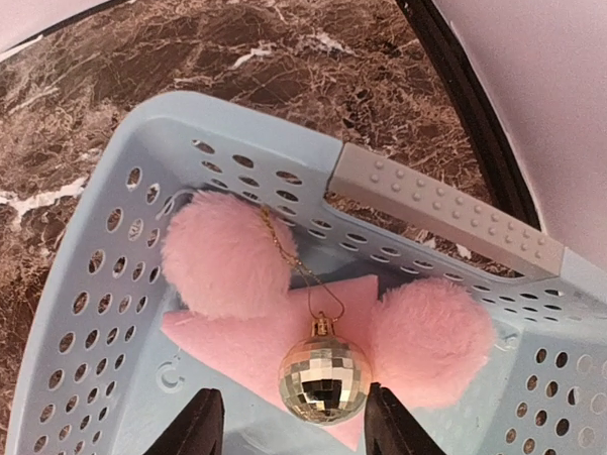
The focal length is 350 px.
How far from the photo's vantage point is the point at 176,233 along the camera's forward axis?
0.128 meters

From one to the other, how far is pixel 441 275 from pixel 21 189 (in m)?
0.243

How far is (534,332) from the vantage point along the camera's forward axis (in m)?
0.151

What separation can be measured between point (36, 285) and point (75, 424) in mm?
95

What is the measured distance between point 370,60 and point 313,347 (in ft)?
0.556

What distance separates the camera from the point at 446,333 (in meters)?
0.125

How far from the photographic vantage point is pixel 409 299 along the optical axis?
0.133 metres

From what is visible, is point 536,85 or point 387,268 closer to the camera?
point 387,268

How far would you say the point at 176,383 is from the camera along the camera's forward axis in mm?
150

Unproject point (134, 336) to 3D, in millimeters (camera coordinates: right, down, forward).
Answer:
(-78, 50, 141)

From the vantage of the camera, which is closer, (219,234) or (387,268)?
(219,234)

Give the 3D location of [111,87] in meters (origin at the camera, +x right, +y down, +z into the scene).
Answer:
(-0.121, -0.090, 0.184)

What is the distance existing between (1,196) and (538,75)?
379 millimetres

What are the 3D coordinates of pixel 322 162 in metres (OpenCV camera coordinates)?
(0.005, -0.017, 0.092)

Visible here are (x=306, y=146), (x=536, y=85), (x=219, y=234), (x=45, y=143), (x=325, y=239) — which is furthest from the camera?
(x=536, y=85)

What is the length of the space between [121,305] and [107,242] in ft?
0.128

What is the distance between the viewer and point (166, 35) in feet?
0.635

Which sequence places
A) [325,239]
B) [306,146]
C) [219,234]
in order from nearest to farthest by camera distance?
[306,146] → [219,234] → [325,239]

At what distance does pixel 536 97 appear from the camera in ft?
0.662

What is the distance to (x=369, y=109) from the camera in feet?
0.621

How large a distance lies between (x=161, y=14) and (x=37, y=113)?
0.362 feet

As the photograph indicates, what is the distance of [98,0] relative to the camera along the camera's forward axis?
21.2 centimetres

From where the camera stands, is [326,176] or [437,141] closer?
[326,176]
